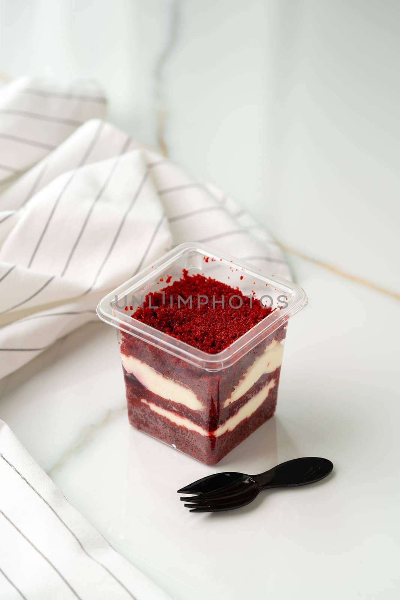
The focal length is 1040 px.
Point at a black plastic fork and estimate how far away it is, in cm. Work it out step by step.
Pixel: (250, 485)
Opposite edges: (182, 501), (332, 464)
Apparent size = √((332 − 182)² + (501 − 464)²) = 154 px
Physical size ≈ 7.3 cm
Depth = focal length × physical size / apparent size = 1040 × 7.3 / 154 = 49.3 cm
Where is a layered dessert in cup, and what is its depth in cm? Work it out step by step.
Pixel: (200, 348)
Opposite edges: (198, 459), (202, 245)
Apparent size = √((202 − 198)² + (459 − 245)²) = 214 px
Physical size ≈ 10.3 cm
Depth = focal length × physical size / apparent size = 1040 × 10.3 / 214 = 50.1 cm
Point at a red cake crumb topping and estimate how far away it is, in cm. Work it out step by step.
Pixel: (204, 315)
Opposite edges: (137, 308), (270, 313)
Apparent size = √((270 − 137)² + (313 − 308)²) = 133 px
Physical size ≈ 6.4 cm
Depth = focal length × physical size / apparent size = 1040 × 6.4 / 133 = 50.0 cm
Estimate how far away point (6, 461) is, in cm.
49.3
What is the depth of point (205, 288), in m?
0.52
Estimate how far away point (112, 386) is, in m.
0.56
